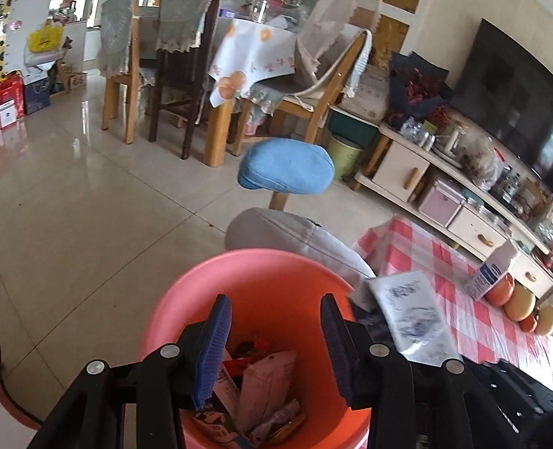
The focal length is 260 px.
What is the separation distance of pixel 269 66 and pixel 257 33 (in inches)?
7.25

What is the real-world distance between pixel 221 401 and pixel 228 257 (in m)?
0.189

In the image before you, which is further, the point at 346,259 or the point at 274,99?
the point at 274,99

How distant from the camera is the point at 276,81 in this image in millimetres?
1202

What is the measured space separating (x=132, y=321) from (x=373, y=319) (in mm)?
717

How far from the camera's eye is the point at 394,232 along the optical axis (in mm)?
468

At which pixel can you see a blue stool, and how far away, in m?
(285, 168), 0.591 m

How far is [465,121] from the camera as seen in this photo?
1203 mm

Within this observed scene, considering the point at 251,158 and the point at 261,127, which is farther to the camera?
the point at 261,127

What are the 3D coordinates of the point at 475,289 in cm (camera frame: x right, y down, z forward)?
(38.1, 12.0, 37.9)

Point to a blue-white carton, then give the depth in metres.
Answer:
(492, 269), 0.346 metres

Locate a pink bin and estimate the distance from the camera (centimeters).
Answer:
(277, 286), 27.8 centimeters

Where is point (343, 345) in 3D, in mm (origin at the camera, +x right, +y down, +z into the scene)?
(23, 41, 80)

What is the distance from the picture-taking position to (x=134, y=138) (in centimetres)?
136.6

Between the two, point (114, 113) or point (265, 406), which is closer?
point (265, 406)

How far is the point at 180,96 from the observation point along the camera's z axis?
1327 millimetres

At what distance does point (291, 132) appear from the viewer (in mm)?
1801

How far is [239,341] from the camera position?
1.107 feet

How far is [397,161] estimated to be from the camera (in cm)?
130.9

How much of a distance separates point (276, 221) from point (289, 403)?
0.257m

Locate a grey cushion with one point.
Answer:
(290, 231)
